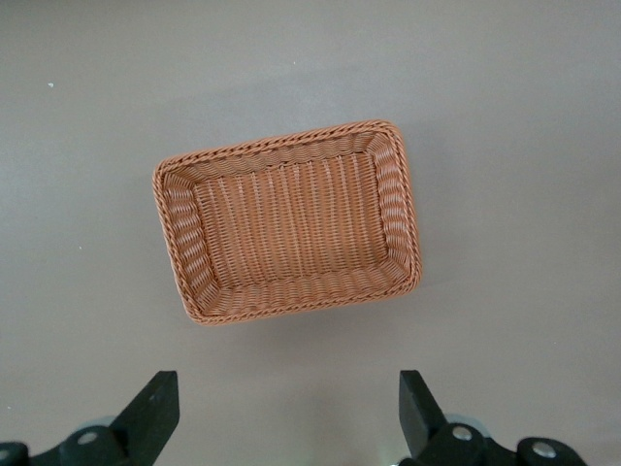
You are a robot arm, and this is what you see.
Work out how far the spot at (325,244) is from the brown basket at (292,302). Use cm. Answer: Around 10.3 centimetres.
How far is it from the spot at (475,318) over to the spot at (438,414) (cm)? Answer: Around 53.8 centimetres.
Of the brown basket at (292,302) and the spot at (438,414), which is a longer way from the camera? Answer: The brown basket at (292,302).
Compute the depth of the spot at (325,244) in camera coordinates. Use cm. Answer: Around 58.3 centimetres.
